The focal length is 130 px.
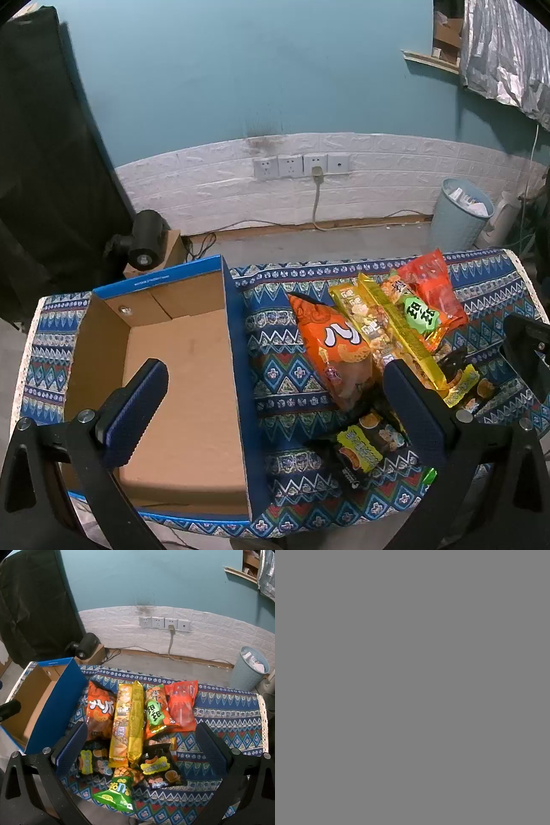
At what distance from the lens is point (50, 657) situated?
74.8 cm

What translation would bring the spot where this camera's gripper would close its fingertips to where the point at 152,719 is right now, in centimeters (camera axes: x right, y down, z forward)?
(2.8, 3.4, 15.1)

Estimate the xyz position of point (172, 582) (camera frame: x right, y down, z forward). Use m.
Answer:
(0.190, -0.581, 0.523)

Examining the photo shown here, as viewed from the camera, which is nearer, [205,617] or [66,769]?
[66,769]

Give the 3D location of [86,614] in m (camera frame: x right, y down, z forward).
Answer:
(-0.403, -0.570, 0.849)

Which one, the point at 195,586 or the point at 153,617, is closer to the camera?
the point at 195,586

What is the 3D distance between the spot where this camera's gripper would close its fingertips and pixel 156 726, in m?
0.157

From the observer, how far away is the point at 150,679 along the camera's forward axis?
39.8 cm

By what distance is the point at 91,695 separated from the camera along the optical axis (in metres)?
0.311

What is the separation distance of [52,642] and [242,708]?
41.95 inches

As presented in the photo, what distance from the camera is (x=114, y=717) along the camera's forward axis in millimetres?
303

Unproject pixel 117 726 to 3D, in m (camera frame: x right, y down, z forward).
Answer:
(-0.045, 0.091, 0.291)

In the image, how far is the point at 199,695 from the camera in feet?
1.160

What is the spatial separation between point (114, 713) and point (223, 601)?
79.5cm

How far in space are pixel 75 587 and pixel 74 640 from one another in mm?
430

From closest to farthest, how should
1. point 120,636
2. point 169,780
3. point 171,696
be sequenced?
point 169,780, point 171,696, point 120,636

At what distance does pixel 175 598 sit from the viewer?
0.604 m

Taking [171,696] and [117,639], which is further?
[117,639]

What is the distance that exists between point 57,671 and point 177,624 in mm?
727

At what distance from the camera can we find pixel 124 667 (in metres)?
0.992

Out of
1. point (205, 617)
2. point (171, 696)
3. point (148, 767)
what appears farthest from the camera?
point (205, 617)

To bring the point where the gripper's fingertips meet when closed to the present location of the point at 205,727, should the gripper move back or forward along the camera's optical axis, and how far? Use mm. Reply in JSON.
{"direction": "back", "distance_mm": 40}

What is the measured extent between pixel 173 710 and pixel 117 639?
0.847 m

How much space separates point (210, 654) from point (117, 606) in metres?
0.744

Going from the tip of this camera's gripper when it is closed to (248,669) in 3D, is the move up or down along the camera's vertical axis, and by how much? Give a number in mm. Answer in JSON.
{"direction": "up", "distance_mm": 135}

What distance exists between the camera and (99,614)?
2.732 feet

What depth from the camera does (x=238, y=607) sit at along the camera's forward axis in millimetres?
475
